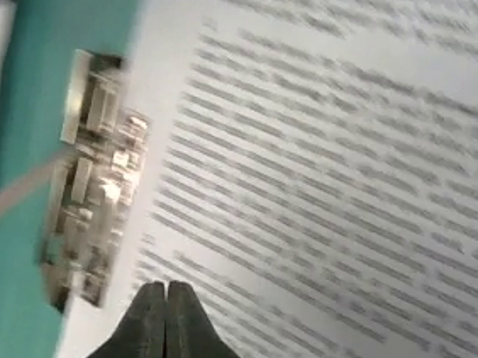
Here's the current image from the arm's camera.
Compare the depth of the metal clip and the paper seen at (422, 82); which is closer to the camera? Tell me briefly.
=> The paper is the nearer one.
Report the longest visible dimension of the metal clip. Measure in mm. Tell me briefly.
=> Roughly 85 mm.
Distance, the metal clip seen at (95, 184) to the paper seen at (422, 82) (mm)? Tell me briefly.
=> Roughly 113 mm.
